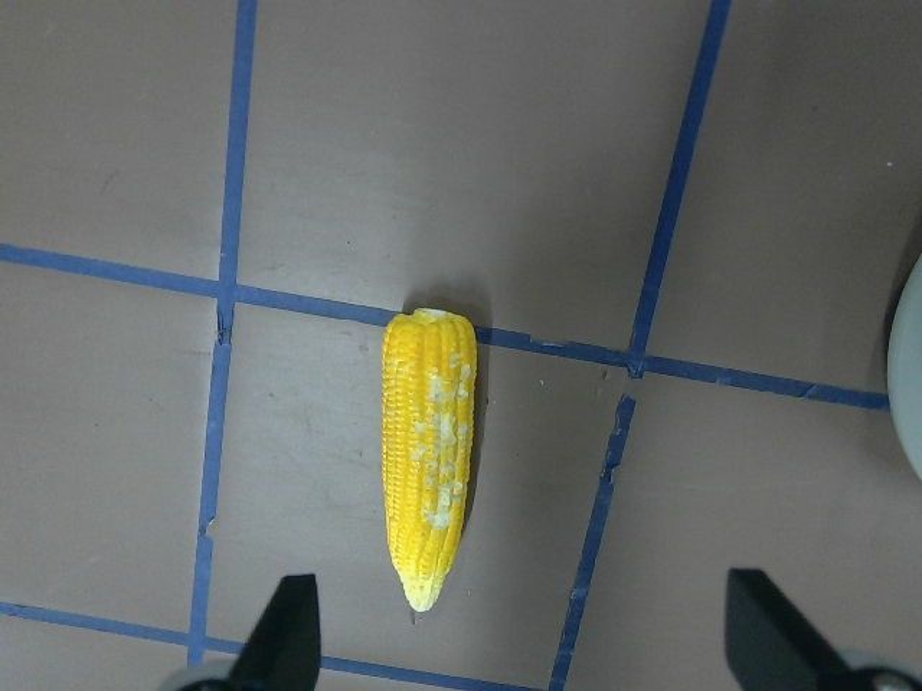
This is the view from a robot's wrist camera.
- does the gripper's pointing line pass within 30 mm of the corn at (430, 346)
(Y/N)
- N
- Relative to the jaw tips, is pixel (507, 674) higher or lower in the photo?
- Pixel (507, 674) is lower in the photo.
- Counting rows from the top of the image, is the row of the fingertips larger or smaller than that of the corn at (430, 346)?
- The row number is larger for the fingertips.
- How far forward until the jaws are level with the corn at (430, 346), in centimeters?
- The corn at (430, 346) is 18.4 cm ahead.
